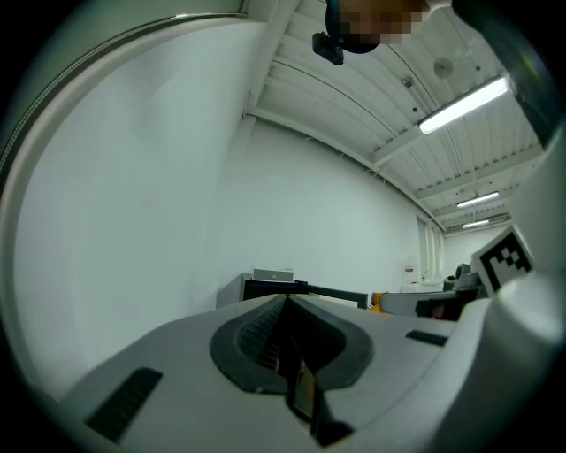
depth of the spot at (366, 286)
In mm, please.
Approximately 1453 millimetres.
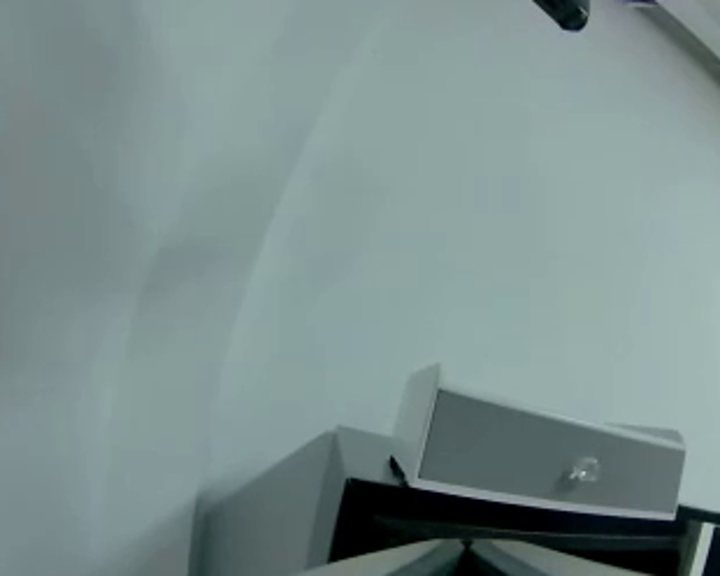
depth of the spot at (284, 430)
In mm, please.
Approximately 527 millimetres.
